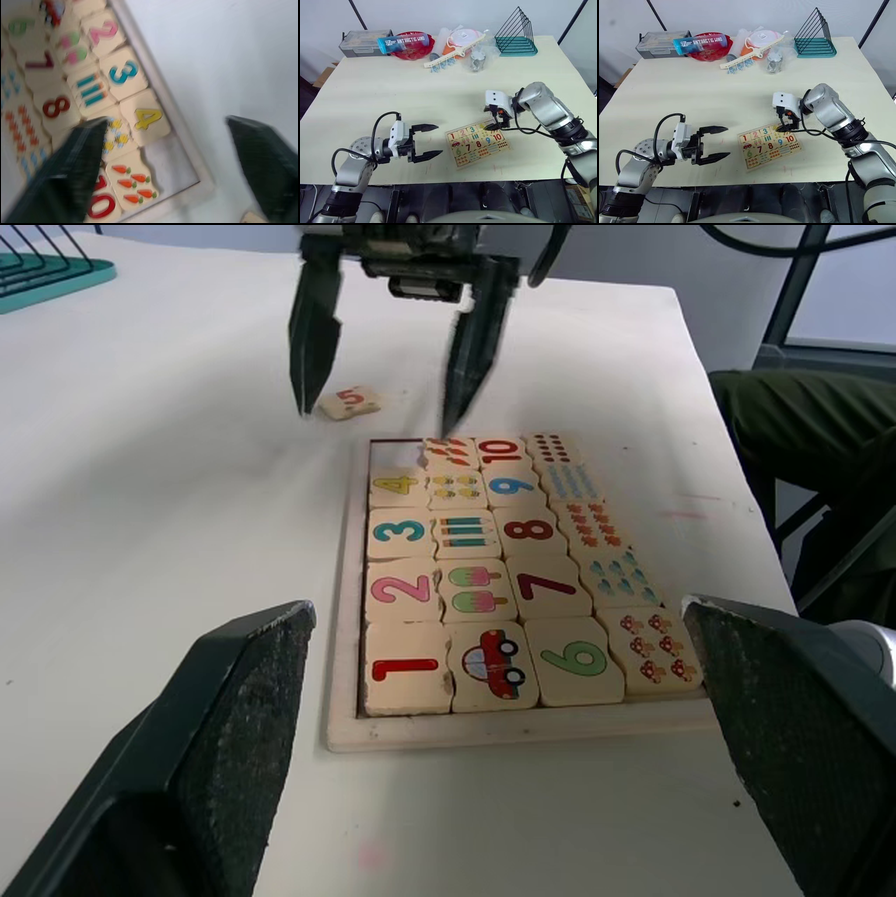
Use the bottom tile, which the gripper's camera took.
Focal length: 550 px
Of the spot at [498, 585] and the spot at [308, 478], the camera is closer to the spot at [498, 585].
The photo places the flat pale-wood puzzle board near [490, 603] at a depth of 20.4 cm.
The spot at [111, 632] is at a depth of 18.8 cm.
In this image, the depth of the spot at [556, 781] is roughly 15.3 cm.
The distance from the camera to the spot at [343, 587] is 21.1 cm.
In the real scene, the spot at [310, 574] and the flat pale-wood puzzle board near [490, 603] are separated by 7.2 cm, point to point.
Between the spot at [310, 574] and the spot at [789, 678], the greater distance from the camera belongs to the spot at [310, 574].
